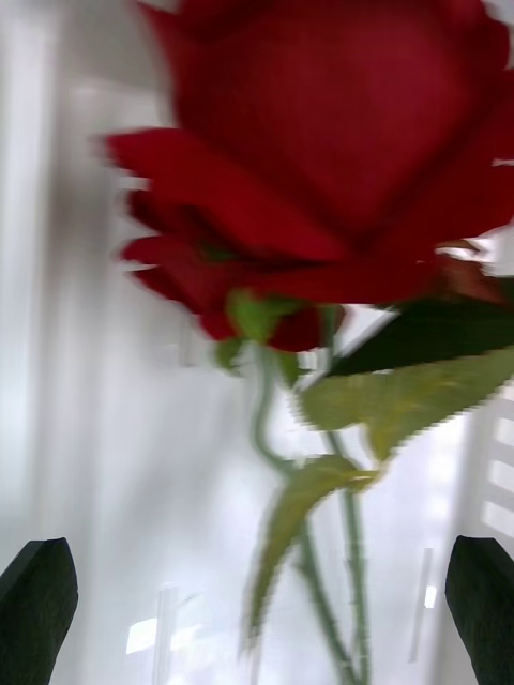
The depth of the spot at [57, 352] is 16.8 cm.
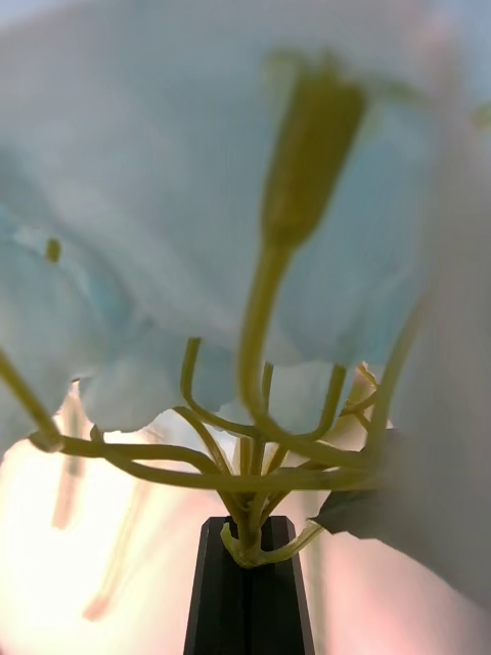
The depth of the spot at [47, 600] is 38.1 cm.
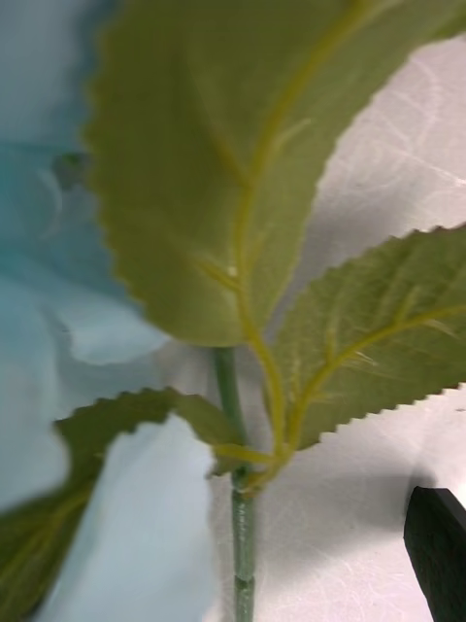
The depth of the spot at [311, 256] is 7.4 cm.
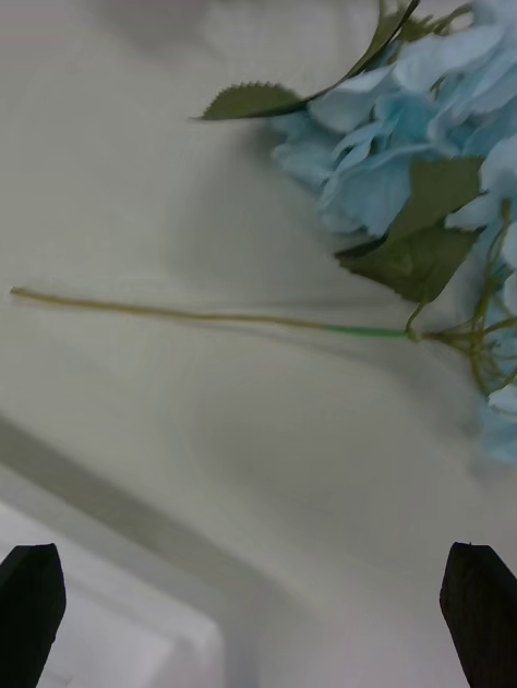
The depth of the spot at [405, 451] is 24.5 cm.
